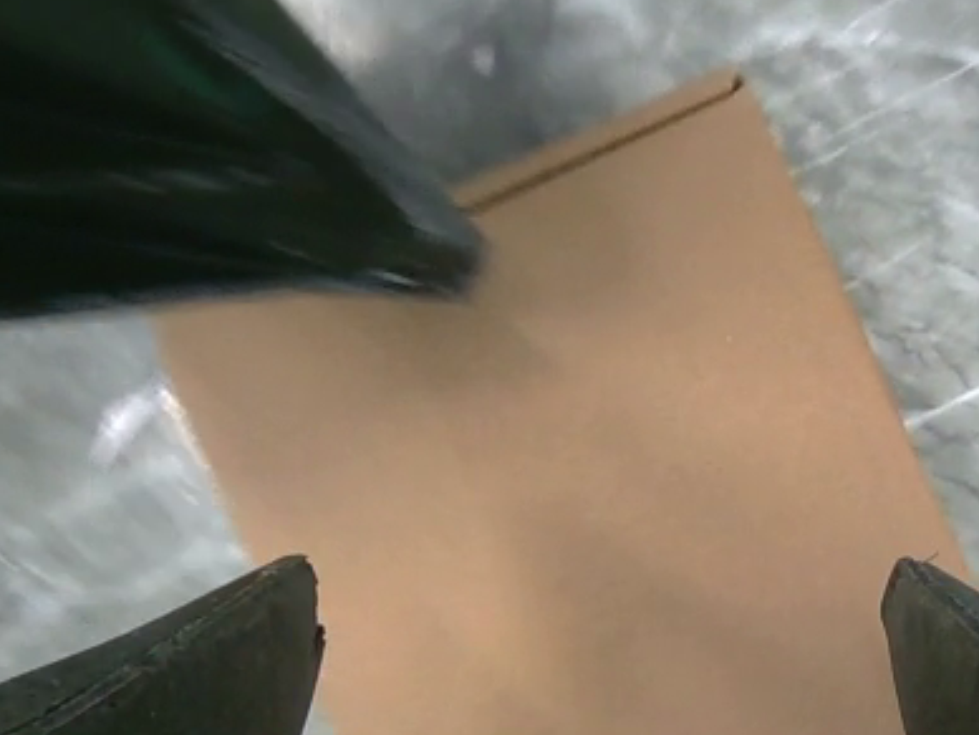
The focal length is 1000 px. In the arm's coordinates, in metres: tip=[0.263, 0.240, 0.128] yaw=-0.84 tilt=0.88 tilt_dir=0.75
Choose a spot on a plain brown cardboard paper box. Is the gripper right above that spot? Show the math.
Plain brown cardboard paper box: pixel (606, 501)
Spot straight below the gripper: (620, 545)
Error right in the image ≈ -0.003 m
Error up in the image ≈ 0.009 m
Image right, in the arm's axes = (cos(yaw), sin(yaw)) = (cos(-0.84), sin(-0.84)) = (0.667, -0.745)
Image up, in the arm's axes = (-sin(yaw), cos(yaw)) = (0.745, 0.667)
Move = error right × image right + error up × image up = -0.003 × (0.667, -0.745) + 0.009 × (0.745, 0.667) = (0.005, 0.008) m
Target = tip + move = (0.263, 0.240) + (0.005, 0.008) = (0.268, 0.248) m
Length of the move = √(0.005² + 0.008²) = 0.009 m
Lined up (within 0.02 m)? 0.009 < 0.02, so yes
